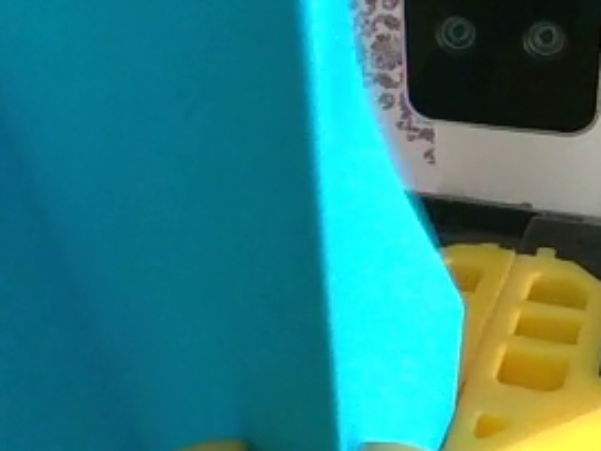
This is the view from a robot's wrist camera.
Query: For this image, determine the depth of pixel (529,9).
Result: Approx. 171 millimeters
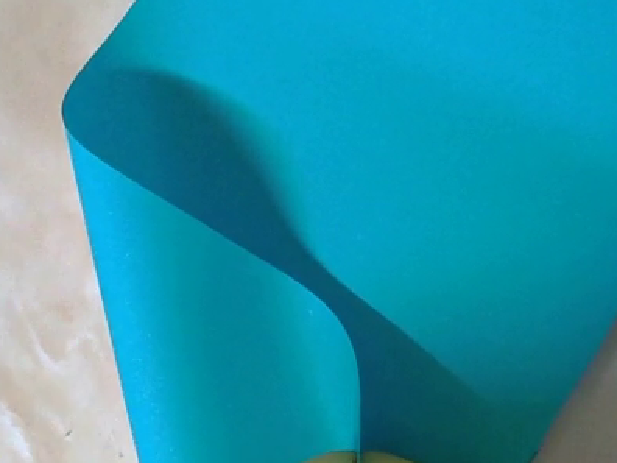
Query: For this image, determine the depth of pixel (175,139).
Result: Approx. 106 millimeters
